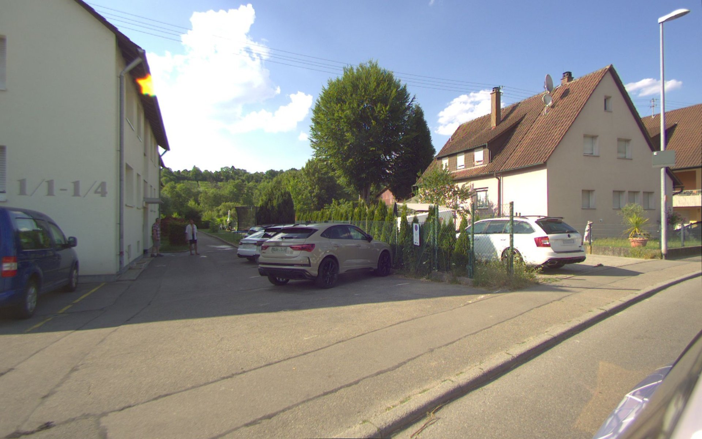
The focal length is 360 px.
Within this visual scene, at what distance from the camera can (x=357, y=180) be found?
38694 millimetres

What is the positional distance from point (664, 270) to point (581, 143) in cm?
1162

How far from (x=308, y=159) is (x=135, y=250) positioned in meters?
59.4

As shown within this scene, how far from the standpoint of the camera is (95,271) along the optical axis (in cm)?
989

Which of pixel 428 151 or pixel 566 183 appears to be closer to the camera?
pixel 566 183

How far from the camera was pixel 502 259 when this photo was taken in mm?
8443

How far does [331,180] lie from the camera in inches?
3039

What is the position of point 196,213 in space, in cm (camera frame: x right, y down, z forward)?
(-2555, -38, 6170)

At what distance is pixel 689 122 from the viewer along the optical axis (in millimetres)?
30890

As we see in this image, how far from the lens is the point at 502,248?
10048mm

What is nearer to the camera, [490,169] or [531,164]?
[531,164]

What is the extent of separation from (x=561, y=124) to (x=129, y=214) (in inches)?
822

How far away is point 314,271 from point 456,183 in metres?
16.3

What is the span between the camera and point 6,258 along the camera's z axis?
220 inches

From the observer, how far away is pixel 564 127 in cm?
1915

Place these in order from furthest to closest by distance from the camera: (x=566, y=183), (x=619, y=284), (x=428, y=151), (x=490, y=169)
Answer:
(x=428, y=151) → (x=490, y=169) → (x=566, y=183) → (x=619, y=284)

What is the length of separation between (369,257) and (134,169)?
9539mm

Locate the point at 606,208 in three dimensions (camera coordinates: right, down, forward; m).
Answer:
(14.19, -0.36, 19.78)

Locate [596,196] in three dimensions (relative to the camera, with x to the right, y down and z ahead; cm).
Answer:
(1364, -100, 1975)

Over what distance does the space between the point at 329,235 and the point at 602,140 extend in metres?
18.6

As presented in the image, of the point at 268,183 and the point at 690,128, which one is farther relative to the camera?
the point at 268,183

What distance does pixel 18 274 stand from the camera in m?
5.71

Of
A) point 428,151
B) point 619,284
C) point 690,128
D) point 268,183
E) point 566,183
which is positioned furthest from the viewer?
point 268,183
